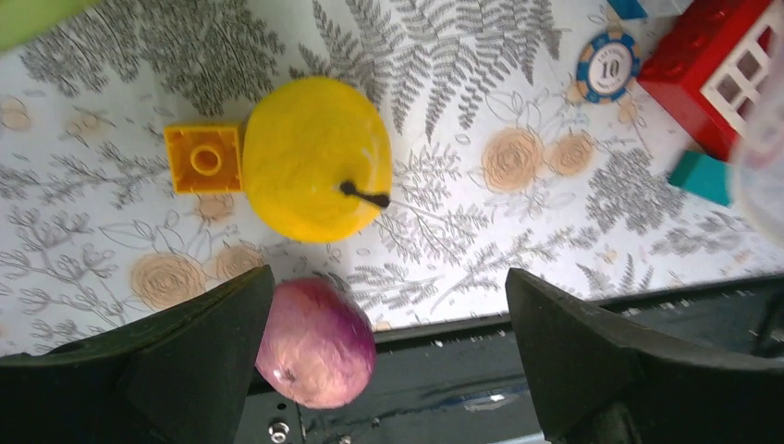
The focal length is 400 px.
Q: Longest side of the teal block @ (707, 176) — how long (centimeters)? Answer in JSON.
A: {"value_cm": 3.7}
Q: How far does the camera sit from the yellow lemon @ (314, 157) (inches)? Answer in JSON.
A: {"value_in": 6.4}
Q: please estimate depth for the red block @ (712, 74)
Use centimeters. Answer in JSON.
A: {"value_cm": 21.0}
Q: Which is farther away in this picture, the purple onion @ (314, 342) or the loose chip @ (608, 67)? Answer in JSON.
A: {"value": "loose chip"}
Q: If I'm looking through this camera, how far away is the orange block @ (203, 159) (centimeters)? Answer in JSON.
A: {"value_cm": 18.7}
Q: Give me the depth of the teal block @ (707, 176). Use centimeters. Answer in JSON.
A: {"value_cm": 26.4}
